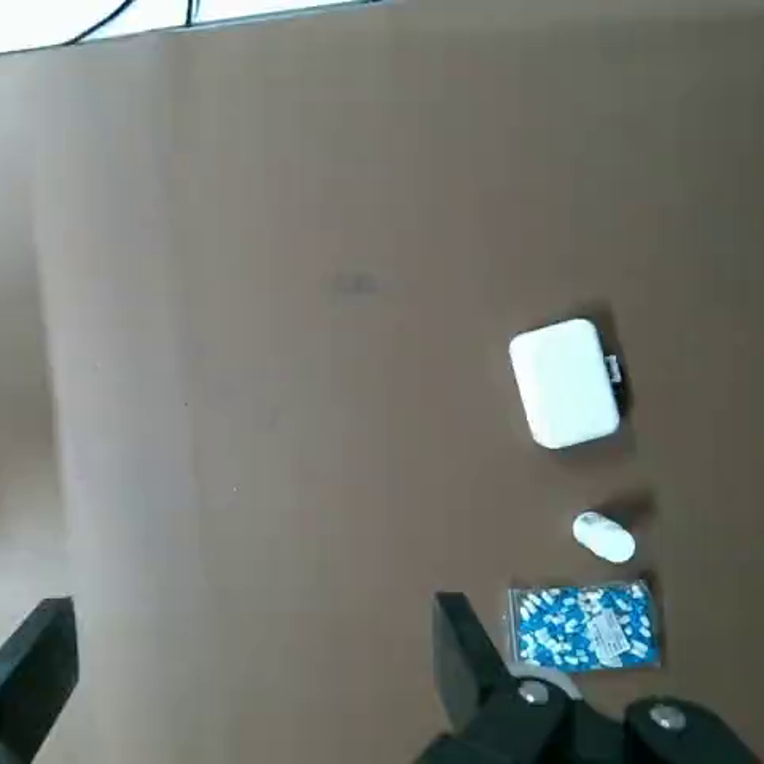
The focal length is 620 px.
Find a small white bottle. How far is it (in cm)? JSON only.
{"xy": [597, 532], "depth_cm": 54.6}
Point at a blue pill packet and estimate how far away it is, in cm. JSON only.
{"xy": [575, 629], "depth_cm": 57.7}
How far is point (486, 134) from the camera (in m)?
0.577
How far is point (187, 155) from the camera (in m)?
0.589
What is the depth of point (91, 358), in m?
0.599
